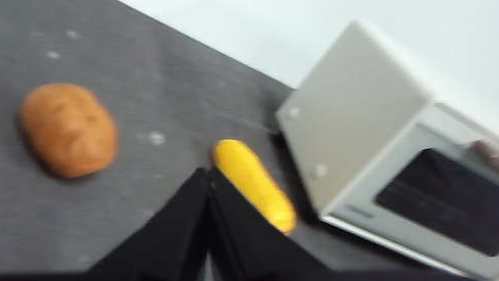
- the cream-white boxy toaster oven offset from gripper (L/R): Right 20 centimetres.
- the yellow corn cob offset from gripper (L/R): Right 3 centimetres.
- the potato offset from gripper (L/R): Left 11 centimetres.
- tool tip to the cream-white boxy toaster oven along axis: 32 centimetres.
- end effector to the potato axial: 21 centimetres.
